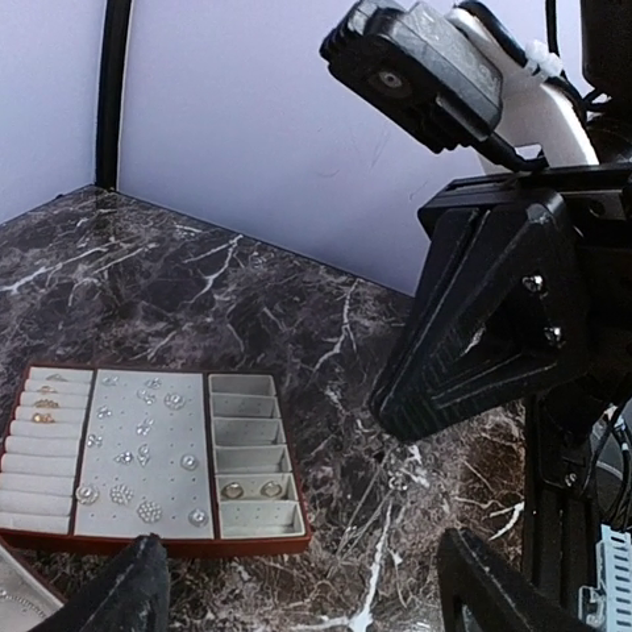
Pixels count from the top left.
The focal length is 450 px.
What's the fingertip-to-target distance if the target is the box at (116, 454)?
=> 231 mm
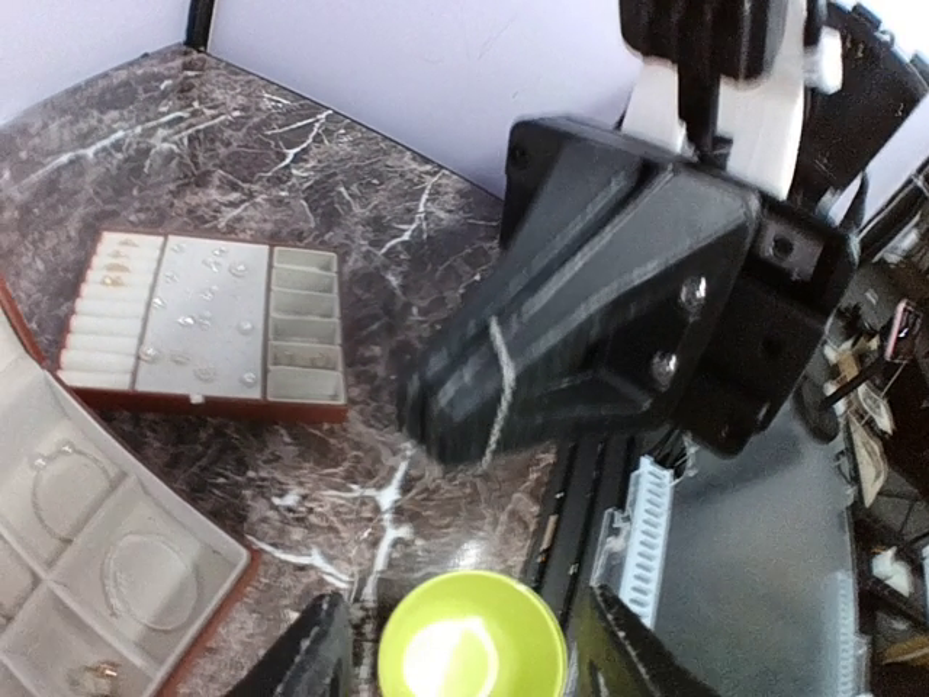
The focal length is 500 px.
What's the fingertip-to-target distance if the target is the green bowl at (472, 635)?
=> 231 mm
